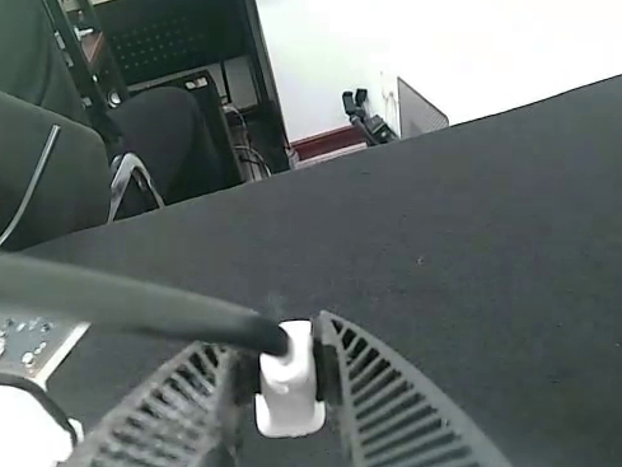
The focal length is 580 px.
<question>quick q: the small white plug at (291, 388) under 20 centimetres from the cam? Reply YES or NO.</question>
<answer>YES</answer>
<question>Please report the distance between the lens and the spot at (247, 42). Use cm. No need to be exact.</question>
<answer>I'd estimate 165 centimetres.</answer>
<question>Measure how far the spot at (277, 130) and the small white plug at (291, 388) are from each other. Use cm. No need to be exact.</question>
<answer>Close to 170 centimetres.</answer>
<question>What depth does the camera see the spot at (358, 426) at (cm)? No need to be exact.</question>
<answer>Roughly 9 centimetres from the viewpoint.</answer>
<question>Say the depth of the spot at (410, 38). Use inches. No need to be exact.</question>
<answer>Roughly 49 inches from the viewpoint.</answer>
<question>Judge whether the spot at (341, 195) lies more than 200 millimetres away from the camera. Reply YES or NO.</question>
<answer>YES</answer>
